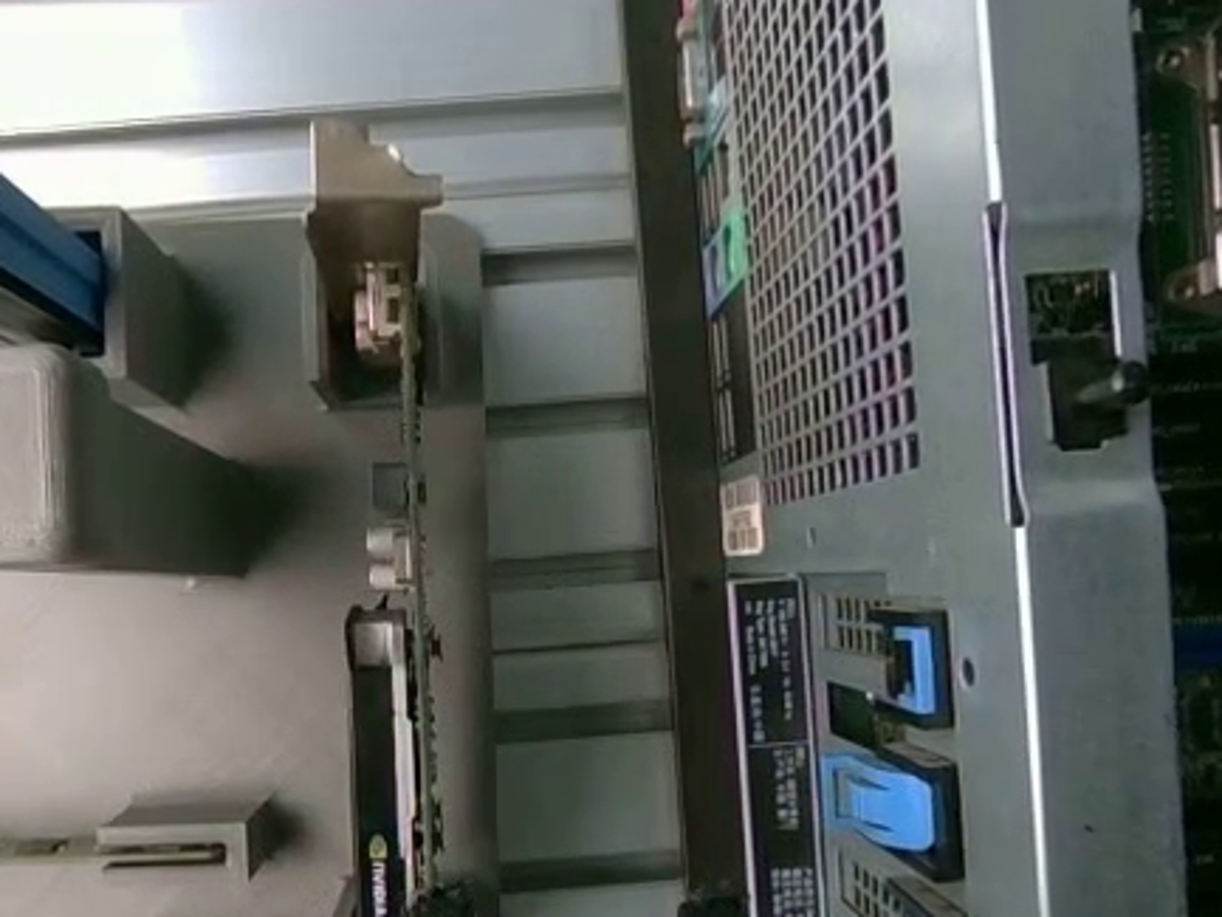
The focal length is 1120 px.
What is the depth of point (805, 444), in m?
0.202
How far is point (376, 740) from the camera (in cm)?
21.2
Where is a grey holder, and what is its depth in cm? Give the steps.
Position in the image: (1, 455)
Opposite edges: (59, 568), (64, 351)
Size in the image = √((64 - 59)² + (568 - 351)²) = 217 px
Physical size ≈ 2.9 cm
Distance from the camera = focal length · physical size / size in the image = 1120 · 2.9 / 217 = 15.0 cm
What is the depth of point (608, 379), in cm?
28.9
